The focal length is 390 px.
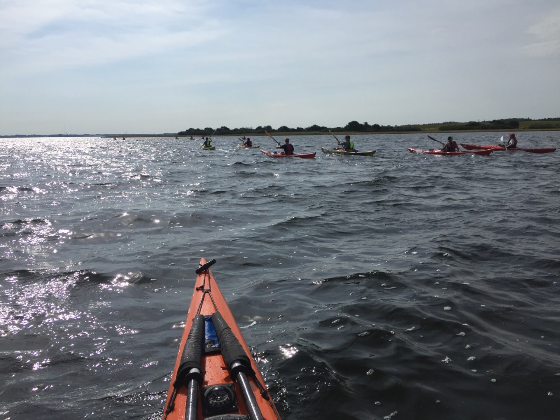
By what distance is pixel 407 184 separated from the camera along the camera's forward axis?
52.3 ft

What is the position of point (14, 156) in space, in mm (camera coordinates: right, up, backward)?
(-26357, 5279, -38750)

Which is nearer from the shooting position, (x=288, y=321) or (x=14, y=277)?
(x=288, y=321)

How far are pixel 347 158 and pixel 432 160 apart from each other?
19.4ft

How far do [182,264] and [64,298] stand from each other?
1.96 m

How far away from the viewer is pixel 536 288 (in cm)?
568

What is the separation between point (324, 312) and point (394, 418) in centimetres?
197

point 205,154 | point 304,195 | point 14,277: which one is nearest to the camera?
point 14,277

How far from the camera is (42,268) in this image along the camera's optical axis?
685 cm

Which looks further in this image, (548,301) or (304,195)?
(304,195)

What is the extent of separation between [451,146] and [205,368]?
25.5 meters

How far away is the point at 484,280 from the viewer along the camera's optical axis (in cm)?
600

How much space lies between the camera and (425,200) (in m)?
12.6

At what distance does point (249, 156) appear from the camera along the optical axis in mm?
32625

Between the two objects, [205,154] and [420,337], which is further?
[205,154]

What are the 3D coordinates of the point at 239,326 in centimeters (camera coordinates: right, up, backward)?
(-51, -148, -493)

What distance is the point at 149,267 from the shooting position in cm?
692

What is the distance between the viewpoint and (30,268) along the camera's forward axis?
6.88 metres

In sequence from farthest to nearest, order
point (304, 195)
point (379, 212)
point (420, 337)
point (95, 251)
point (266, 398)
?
point (304, 195), point (379, 212), point (95, 251), point (420, 337), point (266, 398)

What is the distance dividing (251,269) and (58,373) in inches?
136

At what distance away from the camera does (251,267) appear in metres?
7.01

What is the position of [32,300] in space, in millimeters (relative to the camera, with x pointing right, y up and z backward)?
(-3596, -1308, -5660)

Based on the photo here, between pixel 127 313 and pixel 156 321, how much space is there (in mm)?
551
